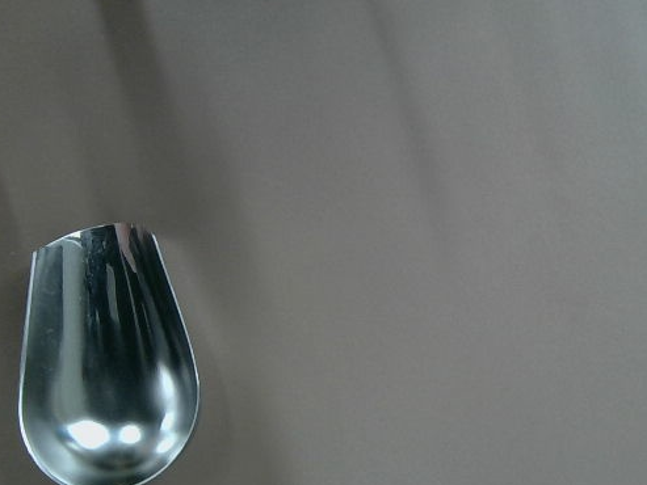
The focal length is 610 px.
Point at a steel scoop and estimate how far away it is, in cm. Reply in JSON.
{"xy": [108, 378], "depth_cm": 33.5}
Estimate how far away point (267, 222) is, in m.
0.36
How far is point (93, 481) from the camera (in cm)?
31.9
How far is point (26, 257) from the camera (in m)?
0.36
